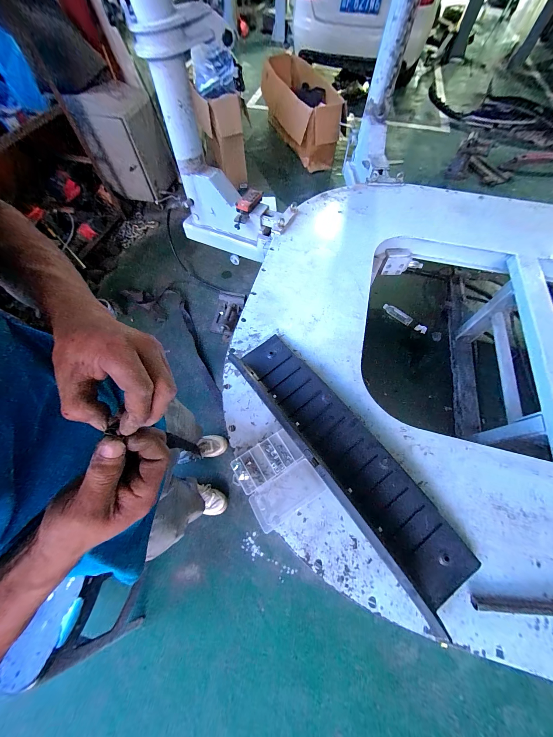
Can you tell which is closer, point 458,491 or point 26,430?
point 26,430

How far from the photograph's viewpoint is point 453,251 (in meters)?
1.275

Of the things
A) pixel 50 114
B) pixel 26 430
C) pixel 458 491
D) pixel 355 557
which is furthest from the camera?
pixel 50 114

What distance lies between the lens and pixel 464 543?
2.144 feet

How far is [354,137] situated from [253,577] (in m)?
2.753

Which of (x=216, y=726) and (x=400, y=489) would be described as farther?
(x=216, y=726)

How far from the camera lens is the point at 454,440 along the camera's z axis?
78.6 cm

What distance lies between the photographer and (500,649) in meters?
0.579

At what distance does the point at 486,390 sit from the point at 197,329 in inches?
73.76

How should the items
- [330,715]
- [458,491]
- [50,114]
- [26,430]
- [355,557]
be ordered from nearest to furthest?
[26,430] < [355,557] < [458,491] < [330,715] < [50,114]

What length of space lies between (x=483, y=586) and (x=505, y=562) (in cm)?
9.7

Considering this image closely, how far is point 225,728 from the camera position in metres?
0.868

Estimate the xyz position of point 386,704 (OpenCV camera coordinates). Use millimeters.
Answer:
(419, 1272, 917)

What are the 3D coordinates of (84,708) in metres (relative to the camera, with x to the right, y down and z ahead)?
(-0.723, 1.284, 0.913)

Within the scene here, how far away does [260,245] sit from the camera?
134.4 cm

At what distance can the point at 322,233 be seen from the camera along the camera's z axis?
1.255m

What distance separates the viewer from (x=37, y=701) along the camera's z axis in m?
0.945

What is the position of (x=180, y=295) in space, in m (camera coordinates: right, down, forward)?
(-0.679, -0.513, 1.704)

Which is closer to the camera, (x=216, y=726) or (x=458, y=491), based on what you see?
(x=458, y=491)

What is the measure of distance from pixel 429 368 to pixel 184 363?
5.148 ft

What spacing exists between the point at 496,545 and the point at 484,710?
2.873 ft

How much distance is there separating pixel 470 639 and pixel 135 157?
305.5 cm

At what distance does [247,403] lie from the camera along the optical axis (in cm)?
81.6
